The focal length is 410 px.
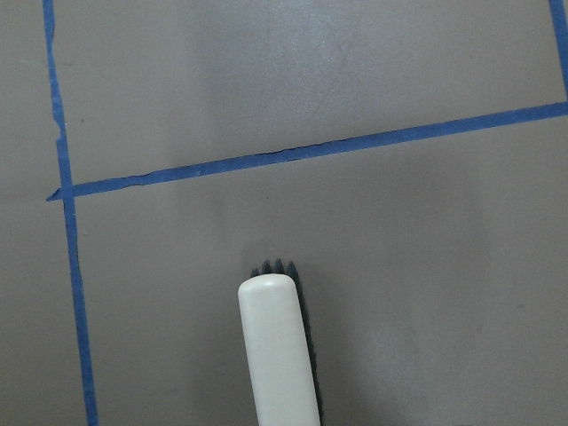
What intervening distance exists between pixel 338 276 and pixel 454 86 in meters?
0.168

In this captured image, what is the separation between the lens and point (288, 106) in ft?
1.060

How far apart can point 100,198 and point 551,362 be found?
0.368 metres

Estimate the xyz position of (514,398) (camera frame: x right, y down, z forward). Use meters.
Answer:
(0.167, 0.136, 0.297)

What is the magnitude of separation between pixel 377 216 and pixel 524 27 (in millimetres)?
178

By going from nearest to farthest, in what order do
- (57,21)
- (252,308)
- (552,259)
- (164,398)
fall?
(252,308)
(552,259)
(164,398)
(57,21)

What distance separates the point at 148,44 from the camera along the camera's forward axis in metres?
0.338

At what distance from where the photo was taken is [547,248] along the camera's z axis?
0.299 metres

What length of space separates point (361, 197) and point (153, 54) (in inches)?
8.12

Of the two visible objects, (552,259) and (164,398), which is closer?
(552,259)

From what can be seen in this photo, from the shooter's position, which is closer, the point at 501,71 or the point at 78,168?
the point at 501,71

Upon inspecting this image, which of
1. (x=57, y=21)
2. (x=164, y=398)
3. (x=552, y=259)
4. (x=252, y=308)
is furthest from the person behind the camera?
(x=57, y=21)

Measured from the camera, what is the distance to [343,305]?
1.028 feet

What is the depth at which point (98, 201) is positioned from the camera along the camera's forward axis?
1.111 feet

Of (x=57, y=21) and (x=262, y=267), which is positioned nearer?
(x=262, y=267)

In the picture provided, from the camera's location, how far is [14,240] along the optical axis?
0.345 meters

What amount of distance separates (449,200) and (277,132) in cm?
14.1

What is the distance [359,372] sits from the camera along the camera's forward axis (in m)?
0.310

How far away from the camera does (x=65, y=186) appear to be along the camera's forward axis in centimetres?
34.2

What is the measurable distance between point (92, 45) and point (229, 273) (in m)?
0.223

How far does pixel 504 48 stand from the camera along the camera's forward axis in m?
0.306

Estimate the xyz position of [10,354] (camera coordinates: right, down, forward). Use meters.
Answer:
(-0.230, 0.120, 0.342)

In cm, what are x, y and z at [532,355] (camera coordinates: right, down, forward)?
(17.9, 10.5, 29.7)
